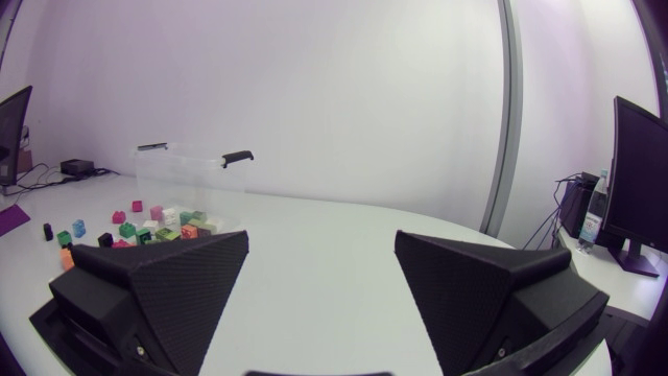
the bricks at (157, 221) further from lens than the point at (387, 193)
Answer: No
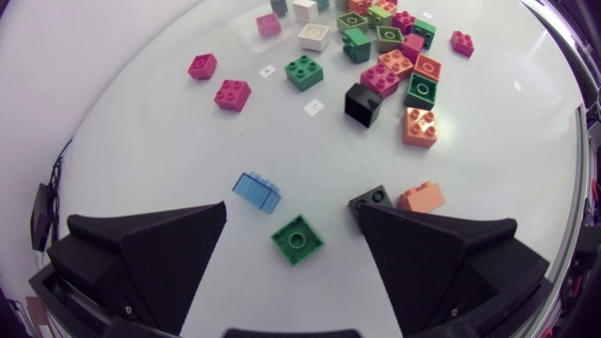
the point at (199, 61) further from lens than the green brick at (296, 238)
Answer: Yes
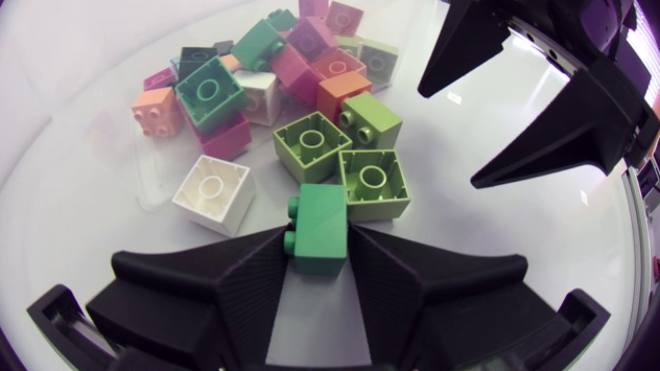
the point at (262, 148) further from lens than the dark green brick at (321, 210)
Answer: Yes
